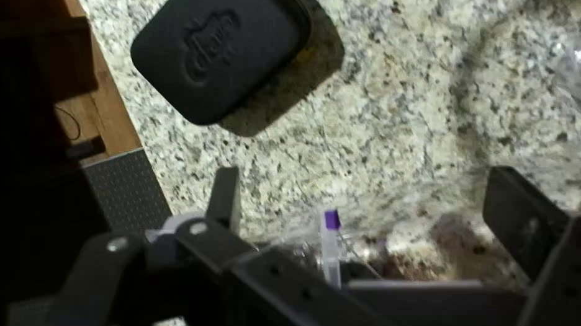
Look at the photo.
Q: How much distance separates the camera from the black case at <219, 36>?
A: about 390 millimetres
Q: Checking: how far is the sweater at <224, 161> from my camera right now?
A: The camera can't see the sweater from here.
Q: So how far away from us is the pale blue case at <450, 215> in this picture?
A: I can't find the pale blue case in this picture.
